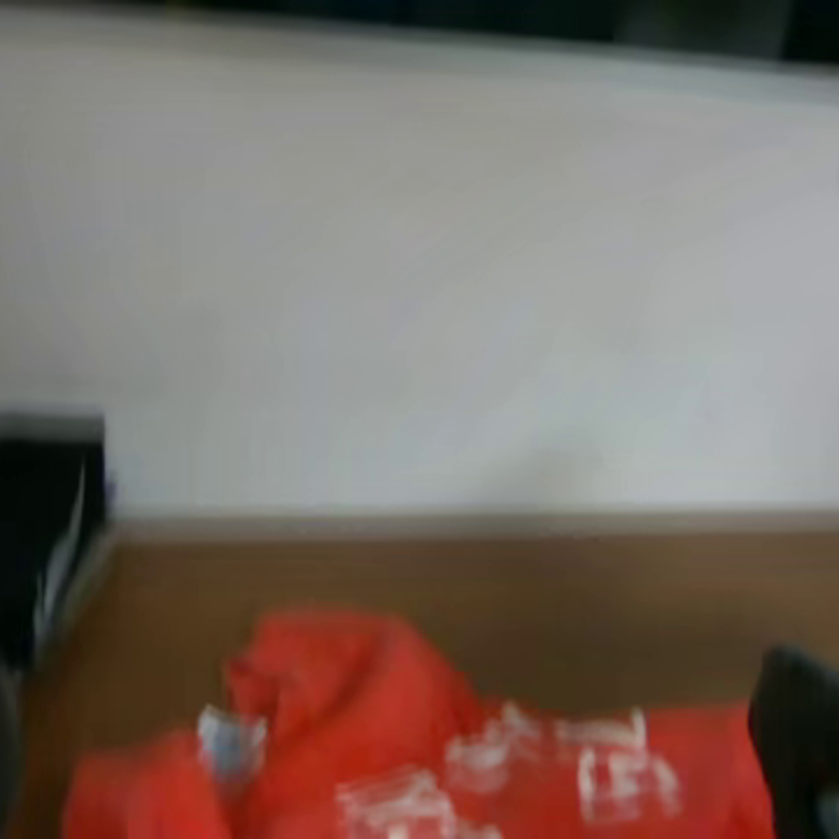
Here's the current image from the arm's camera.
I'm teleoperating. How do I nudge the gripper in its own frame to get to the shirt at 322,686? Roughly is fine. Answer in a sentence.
Move the gripper 4 centimeters to the left, 27 centimeters down and 27 centimeters forward.

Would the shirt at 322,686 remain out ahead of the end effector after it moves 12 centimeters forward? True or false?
true

